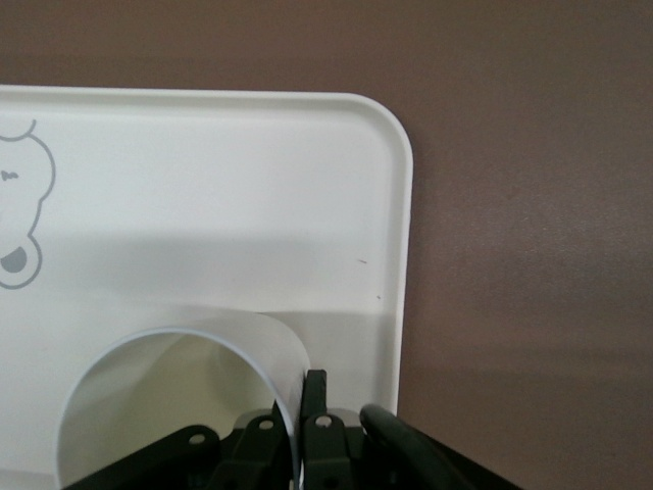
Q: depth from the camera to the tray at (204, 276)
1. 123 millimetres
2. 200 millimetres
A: 2. 200 millimetres
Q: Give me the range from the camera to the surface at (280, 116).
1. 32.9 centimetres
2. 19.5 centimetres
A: 2. 19.5 centimetres
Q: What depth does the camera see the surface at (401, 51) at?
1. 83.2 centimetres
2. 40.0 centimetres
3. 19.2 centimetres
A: 3. 19.2 centimetres
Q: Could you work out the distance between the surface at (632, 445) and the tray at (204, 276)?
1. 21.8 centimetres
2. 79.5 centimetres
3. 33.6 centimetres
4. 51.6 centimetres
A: 1. 21.8 centimetres
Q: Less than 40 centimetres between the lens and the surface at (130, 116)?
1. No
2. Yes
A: 2. Yes
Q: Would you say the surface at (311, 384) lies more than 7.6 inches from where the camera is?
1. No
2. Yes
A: 1. No
